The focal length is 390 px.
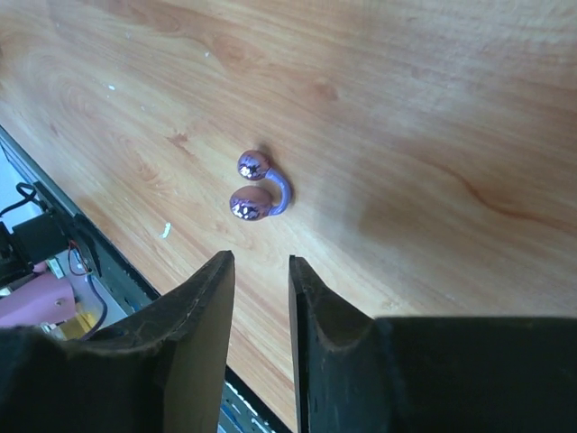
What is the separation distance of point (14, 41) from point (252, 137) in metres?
0.335

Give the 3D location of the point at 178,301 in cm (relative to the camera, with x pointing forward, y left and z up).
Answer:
(9.3, 2.7, -2.1)

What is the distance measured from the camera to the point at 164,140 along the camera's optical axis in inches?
8.74

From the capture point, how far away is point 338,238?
0.154m

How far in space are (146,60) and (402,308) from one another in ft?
0.562

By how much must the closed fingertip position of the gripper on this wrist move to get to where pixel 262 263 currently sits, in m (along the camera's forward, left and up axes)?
(0.057, 0.003, -0.008)

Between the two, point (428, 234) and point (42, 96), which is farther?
point (42, 96)

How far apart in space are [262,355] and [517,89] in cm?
22.6

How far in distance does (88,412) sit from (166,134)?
0.638 feet

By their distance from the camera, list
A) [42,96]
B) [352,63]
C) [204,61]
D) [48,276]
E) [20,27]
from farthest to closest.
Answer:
[48,276] > [42,96] > [20,27] > [204,61] > [352,63]

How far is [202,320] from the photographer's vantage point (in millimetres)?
84

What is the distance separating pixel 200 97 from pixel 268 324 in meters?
0.137

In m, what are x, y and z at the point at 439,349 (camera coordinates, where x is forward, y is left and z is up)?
(0.033, -0.013, -0.011)

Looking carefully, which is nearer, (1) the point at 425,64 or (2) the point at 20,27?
(1) the point at 425,64

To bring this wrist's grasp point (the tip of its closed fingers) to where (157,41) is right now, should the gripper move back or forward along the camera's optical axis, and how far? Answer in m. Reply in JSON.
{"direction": "forward", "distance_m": 0.033}

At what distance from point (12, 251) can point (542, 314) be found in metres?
0.594

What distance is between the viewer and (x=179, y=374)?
6.6 cm

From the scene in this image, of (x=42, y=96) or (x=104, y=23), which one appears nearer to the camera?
(x=104, y=23)

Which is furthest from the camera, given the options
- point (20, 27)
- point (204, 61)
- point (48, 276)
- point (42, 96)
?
point (48, 276)

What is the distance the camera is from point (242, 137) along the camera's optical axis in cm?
16.9

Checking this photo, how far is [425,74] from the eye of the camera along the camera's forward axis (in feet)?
0.330

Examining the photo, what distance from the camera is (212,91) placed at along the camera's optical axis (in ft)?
0.553

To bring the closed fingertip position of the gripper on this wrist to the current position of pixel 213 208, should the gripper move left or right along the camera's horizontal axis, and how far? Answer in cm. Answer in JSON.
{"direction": "left", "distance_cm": 3.2}

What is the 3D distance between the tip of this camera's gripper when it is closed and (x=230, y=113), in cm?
6.6

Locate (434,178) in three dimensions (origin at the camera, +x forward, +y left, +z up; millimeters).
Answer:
(112, -42, 11)

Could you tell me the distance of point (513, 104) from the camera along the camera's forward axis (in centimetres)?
9.0

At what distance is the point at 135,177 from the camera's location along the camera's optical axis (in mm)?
283
